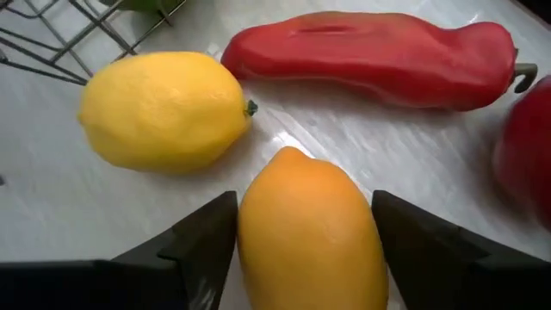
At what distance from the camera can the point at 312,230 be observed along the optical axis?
0.272 feet

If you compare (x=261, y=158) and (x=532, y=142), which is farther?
(x=261, y=158)

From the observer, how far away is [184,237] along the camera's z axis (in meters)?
0.069

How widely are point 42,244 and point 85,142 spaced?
5.5cm

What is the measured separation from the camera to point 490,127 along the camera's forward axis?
13.8 cm

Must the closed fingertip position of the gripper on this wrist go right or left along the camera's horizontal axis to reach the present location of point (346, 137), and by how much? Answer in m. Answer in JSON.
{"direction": "right", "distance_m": 0.025}

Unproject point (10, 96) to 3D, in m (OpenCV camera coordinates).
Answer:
(-0.152, -0.035, 0.157)

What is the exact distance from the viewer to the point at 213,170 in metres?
0.143

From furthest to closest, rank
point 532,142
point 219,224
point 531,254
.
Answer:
point 531,254 → point 532,142 → point 219,224

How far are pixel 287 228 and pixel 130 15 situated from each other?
0.513ft

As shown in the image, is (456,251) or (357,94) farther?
(357,94)

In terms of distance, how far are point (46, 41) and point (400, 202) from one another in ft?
0.684

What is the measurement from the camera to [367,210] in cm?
9.4

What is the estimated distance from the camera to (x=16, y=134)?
0.501 ft

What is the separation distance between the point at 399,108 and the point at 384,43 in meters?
0.037

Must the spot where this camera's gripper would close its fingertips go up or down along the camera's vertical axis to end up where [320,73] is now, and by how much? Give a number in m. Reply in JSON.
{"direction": "up", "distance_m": 0.057}

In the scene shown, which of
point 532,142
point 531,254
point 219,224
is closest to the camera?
point 219,224

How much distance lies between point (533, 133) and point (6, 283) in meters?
0.149

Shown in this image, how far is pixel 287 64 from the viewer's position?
0.127m

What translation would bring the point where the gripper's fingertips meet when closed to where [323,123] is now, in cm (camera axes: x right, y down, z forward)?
(1.3, -3.6, 3.5)

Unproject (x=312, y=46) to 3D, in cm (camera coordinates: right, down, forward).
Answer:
(1.6, -5.0, 12.5)

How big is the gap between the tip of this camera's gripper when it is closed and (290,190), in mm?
22

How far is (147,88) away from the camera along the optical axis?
0.100m

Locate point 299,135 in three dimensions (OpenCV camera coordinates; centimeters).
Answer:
(1.1, -1.1, 14.4)

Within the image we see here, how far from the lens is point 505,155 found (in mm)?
116

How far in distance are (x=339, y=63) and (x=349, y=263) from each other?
0.275 ft
